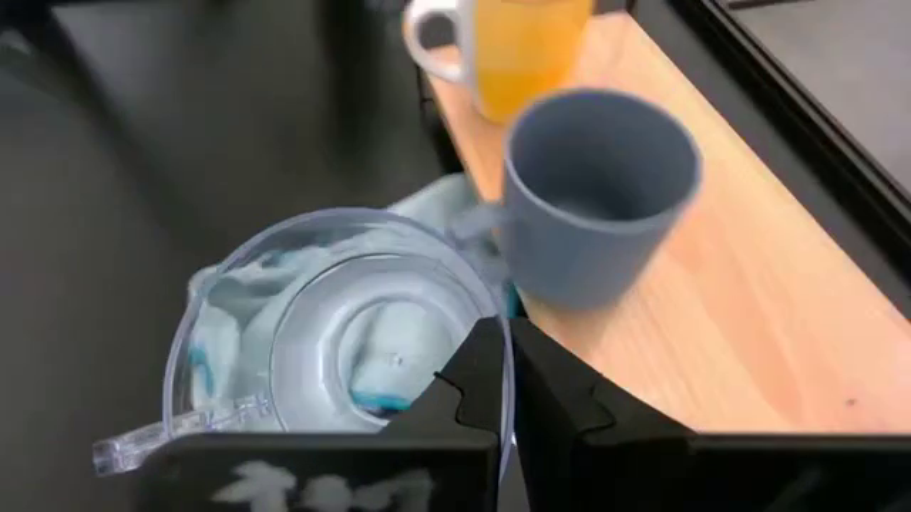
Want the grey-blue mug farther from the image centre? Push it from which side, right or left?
left

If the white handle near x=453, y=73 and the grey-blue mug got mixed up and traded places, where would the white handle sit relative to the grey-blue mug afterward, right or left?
right

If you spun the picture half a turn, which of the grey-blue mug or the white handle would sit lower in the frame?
the white handle

